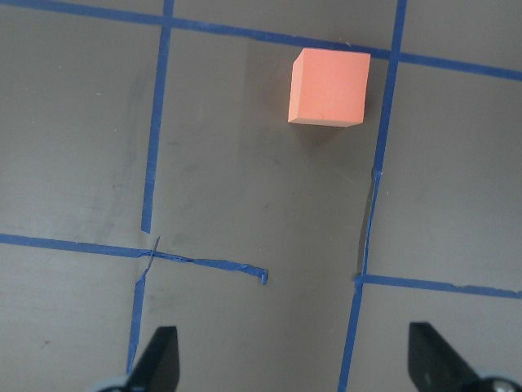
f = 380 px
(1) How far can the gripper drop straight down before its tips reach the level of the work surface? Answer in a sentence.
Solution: I'd estimate 25.0 centimetres.
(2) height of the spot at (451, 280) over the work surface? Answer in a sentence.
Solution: Its height is 0.0 centimetres.
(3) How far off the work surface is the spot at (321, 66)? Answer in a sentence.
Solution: It's 5.7 centimetres up.
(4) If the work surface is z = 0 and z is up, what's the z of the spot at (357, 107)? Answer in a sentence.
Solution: Its height is 5.8 centimetres.
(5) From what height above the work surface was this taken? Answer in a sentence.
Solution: It's 40.2 centimetres up.
